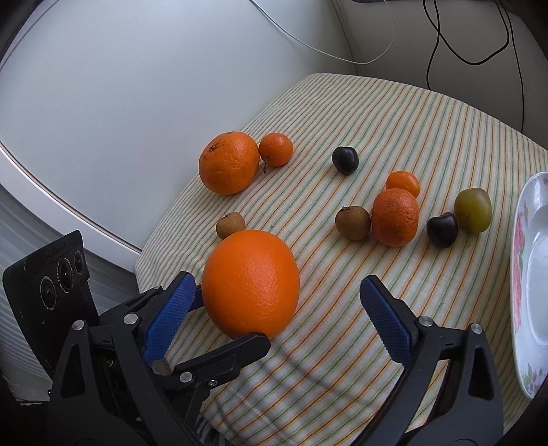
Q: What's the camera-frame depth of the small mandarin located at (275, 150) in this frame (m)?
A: The camera is separated from the small mandarin located at (275, 150) by 0.21m.
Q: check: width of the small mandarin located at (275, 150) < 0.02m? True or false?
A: false
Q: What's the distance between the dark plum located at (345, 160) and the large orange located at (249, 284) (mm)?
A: The vector from the dark plum located at (345, 160) to the large orange located at (249, 284) has a length of 129mm.
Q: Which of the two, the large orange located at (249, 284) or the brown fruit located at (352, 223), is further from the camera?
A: Between the large orange located at (249, 284) and the brown fruit located at (352, 223), the more distant from the lens is the brown fruit.
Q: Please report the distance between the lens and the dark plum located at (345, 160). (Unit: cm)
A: The estimated depth of the dark plum located at (345, 160) from the camera is 17cm.
